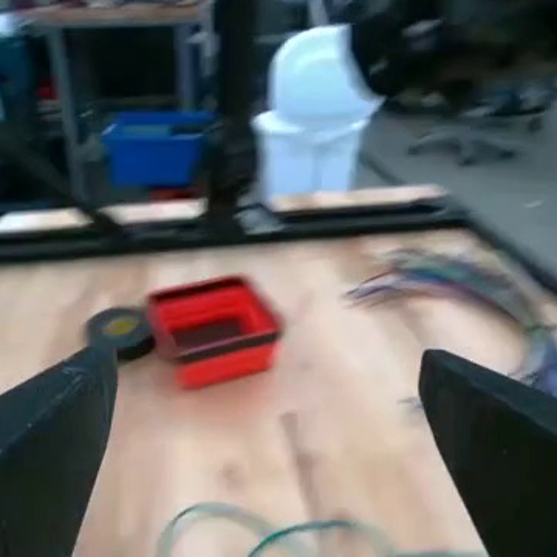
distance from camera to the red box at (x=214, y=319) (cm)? 55.0 cm
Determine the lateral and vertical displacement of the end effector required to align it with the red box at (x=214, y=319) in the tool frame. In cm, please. Left: 2.4 cm and down: 17.7 cm
